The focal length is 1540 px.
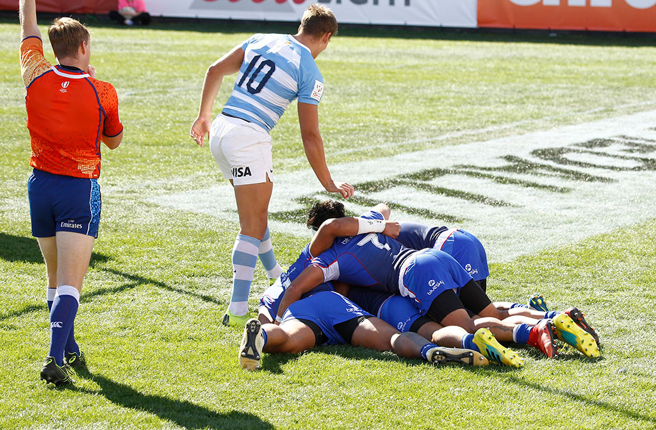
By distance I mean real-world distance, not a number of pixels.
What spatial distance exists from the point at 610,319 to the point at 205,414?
337cm

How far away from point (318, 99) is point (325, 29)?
1.58 ft

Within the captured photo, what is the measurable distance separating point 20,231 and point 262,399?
628 cm

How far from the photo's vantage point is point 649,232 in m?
13.5

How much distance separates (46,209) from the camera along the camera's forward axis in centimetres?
753

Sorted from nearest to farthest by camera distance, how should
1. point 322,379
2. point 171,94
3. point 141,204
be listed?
point 322,379
point 141,204
point 171,94

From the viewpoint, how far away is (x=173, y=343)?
879cm

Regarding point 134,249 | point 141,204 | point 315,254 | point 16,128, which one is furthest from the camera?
point 16,128

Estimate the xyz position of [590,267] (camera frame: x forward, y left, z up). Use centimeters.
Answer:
(1162, -197, -40)

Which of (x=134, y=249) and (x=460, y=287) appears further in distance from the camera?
(x=134, y=249)

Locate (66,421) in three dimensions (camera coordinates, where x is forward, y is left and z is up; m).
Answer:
(6.90, 1.17, -0.92)

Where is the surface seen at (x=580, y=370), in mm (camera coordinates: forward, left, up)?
(7953, -1301, -798)

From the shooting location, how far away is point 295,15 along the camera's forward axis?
5103 cm

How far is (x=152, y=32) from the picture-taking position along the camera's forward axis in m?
48.4

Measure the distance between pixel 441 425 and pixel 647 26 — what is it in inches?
1619

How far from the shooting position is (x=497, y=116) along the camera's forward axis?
25172mm

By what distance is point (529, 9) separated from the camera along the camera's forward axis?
48.4m

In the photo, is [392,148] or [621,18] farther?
[621,18]

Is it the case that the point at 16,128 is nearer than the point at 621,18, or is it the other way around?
the point at 16,128

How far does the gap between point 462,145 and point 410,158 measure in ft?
5.94

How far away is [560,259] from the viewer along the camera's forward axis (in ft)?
39.5

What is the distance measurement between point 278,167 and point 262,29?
3331 cm

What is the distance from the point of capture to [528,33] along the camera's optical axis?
161 feet
